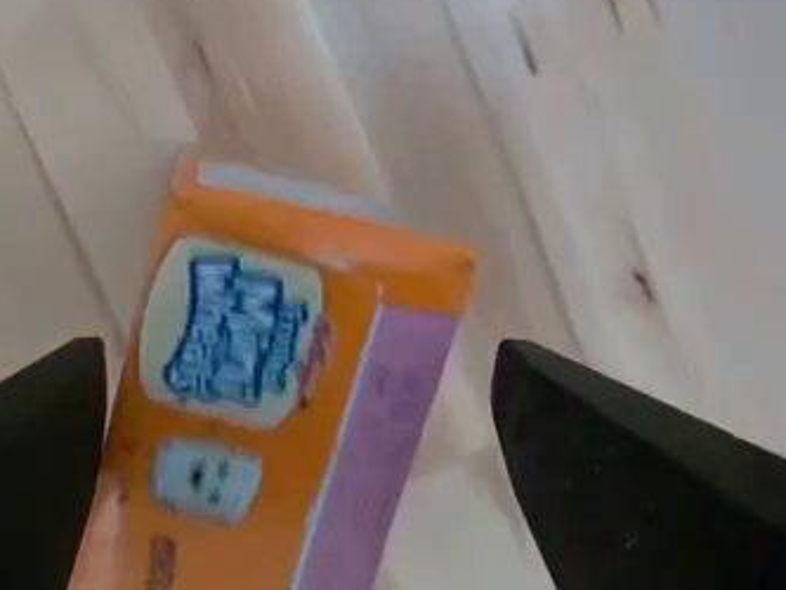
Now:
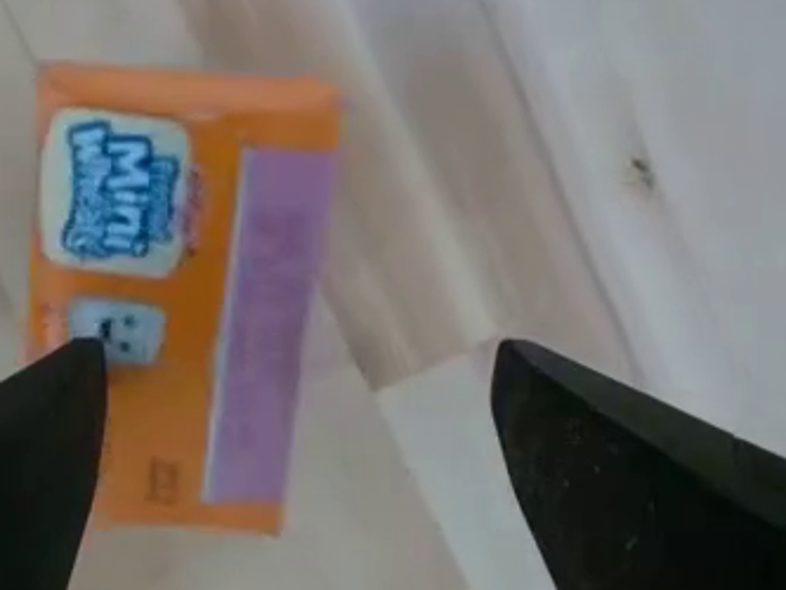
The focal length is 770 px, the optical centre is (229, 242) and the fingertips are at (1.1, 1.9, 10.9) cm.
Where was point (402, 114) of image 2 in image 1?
[402, 214]
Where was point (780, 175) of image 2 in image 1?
[779, 296]
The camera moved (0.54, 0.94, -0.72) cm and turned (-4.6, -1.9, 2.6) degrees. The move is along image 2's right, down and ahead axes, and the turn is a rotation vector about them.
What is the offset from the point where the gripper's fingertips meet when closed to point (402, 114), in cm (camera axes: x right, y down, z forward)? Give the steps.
Match in image 1: (402, 214)
Lens distortion: small
Corrected for the turn = (402, 214) rotated by (4.6, 1.9, -2.6) degrees = (427, 143)
Shift in y = 143 − 114 = 29 px
Pixels from centre = 143 − 242 = -99 px
Depth = (focal length × move down − pixels from centre × move ahead) ÷ shift = (770 × 0.94 − (-99) × (-0.72)) ÷ 29 = (723.8 − 71.28) ÷ 29 = 652.52 ÷ 29 = 22.5 cm
Right of the camera = (x − centre x) × depth ÷ focal length = (402 − 229) × 22.5 ÷ 770 = 5.1 cm
Down from the camera = (y − centre y) × depth ÷ focal length = (114 − 242) × 22.5 ÷ 770 = -3.7 cm
Offset = (right, down, depth) − fingertips = (5.1, -3.7, 22.5) − (1.1, 1.9, 10.9) = (4.0, -5.6, 11.6) cm
Between the fingers? no
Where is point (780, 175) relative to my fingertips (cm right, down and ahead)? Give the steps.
Match in image 1: (779, 296)
Lens distortion: small
Corrected for the turn = (779, 296) rotated by (4.6, 1.9, -2.6) degrees = (818, 209)
Shift in x = 818 − 780 = 38 px
Pixels from centre = 818 − 229 = 589 px
Depth = (focal length × move right − pixels from centre × move ahead) ÷ shift = (770 × 0.54 − 589 × (-0.72)) ÷ 38 = (415.8 − (-424.08)) ÷ 38 = 839.88 ÷ 38 = 22.1 cm
Right of the camera ≈ 16.0 cm
Down from the camera ≈ -1.9 cm
Offset = (right, down, depth) − fingertips = (16.0, -1.9, 22.1) − (1.1, 1.9, 10.9) = (14.9, -3.8, 11.2) cm
Between the fingers? no
